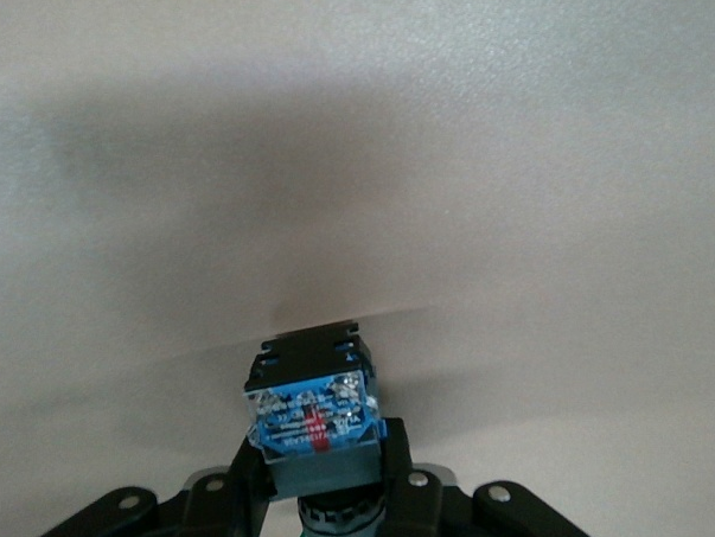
* **the surface at x=527, y=396 to the surface at x=187, y=264 straight line (millimetres):** 121
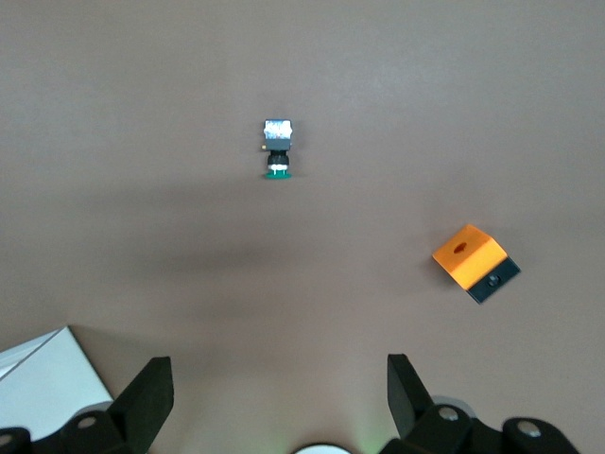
* **the surface at x=336, y=139 to the surface at x=88, y=276 straight line (millimetres):** 432
